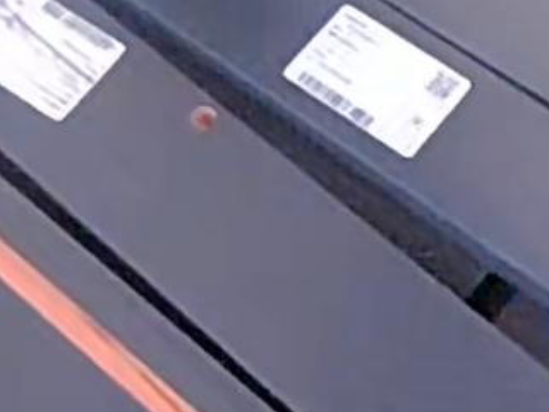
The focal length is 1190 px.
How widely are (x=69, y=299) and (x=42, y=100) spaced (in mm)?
83

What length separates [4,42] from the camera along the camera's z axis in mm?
476

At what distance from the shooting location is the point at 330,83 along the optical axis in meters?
0.455

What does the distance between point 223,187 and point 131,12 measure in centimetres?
8.8

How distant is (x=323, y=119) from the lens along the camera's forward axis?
0.451 m

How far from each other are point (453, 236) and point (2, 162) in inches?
6.70

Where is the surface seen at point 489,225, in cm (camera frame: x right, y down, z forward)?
(7.8, 0.7, 42.8)

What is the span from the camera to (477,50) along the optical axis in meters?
0.457

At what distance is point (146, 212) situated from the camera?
43.6 cm

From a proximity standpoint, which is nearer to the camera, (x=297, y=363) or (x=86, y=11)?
(x=297, y=363)

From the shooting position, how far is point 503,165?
0.436m

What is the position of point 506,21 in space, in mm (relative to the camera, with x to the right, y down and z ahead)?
(90, -72, 463)

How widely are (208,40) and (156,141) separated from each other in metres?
0.048

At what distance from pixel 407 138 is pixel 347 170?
0.025m

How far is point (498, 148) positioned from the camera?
0.439 meters

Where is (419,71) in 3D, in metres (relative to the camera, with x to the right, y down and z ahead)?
(0.055, -0.051, 0.454)

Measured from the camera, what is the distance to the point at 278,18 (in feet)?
1.548

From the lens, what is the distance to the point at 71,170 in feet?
1.464
